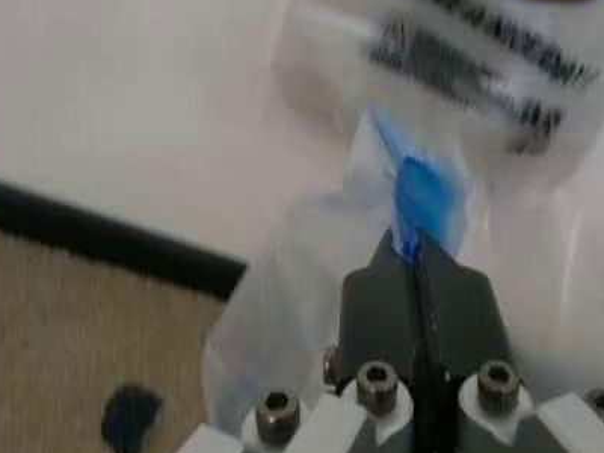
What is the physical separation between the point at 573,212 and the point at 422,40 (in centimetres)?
25.2

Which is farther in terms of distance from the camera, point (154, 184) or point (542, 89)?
point (154, 184)

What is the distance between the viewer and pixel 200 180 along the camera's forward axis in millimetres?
506

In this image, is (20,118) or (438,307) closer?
(438,307)

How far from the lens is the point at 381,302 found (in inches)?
4.23

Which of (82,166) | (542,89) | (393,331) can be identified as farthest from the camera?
(82,166)

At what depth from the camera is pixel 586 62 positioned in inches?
15.62

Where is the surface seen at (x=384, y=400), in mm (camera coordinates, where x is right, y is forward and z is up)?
(15, 84, -23)

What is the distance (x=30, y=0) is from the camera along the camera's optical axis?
0.42 metres

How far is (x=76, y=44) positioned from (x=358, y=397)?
1.397ft

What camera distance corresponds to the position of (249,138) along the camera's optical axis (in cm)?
47.8

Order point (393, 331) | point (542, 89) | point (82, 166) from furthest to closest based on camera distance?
point (82, 166) → point (542, 89) → point (393, 331)

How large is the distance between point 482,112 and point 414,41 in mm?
84

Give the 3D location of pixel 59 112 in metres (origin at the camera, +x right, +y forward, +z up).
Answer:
(-0.216, 0.475, 0.076)

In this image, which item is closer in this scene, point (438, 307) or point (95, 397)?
point (438, 307)

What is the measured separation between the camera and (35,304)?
52.0 centimetres

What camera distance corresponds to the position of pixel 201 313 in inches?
22.60

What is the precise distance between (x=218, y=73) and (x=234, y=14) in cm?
4.5

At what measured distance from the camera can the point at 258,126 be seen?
18.54 inches

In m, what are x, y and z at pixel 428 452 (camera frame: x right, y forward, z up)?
(0.025, 0.094, -0.034)

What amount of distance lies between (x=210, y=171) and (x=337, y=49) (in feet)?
0.55

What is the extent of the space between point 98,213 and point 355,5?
0.32 metres

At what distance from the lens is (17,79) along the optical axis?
46.0cm
